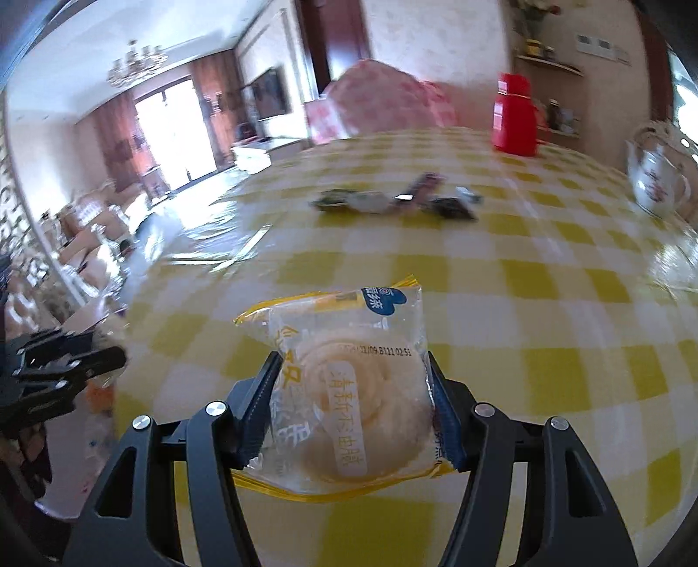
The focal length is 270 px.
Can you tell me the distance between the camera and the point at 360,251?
0.288m

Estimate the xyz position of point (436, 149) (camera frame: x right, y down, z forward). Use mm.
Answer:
(222, -364, 599)

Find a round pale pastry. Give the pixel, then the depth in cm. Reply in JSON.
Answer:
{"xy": [354, 393], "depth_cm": 8.4}

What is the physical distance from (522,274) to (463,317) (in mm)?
91

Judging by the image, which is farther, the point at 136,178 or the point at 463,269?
the point at 136,178

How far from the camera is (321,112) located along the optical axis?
1.090m

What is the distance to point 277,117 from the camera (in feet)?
10.126

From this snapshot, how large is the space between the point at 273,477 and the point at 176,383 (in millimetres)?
166

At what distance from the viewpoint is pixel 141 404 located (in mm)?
170

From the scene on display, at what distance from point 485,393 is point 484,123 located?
1428 mm

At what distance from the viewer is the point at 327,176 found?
50.9 cm

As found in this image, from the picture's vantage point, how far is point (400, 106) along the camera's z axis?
1080 millimetres

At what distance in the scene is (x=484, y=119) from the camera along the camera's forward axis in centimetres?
104.1

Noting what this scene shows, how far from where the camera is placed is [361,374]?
8.7cm

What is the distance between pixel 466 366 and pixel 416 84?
150.1 centimetres

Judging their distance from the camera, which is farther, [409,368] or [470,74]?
[470,74]

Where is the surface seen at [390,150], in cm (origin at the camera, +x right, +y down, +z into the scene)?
(10.4, -36.2, 62.3)

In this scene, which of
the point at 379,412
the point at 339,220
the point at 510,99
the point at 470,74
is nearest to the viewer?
the point at 379,412
